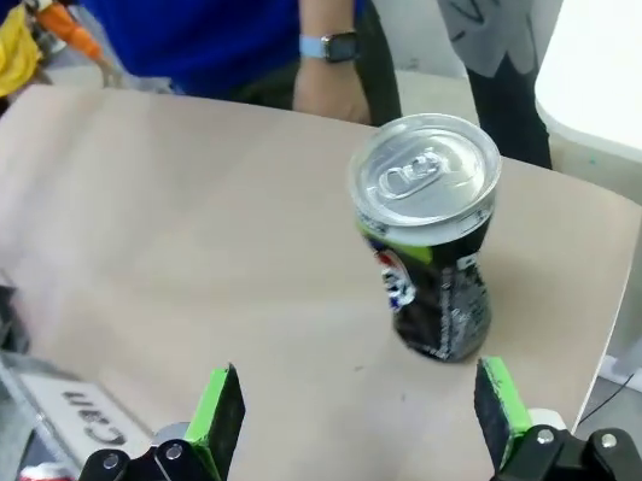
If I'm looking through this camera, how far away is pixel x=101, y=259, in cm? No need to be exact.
39 cm

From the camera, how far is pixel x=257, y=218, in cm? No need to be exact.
34 cm

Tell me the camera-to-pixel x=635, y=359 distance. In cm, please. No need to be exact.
77 cm

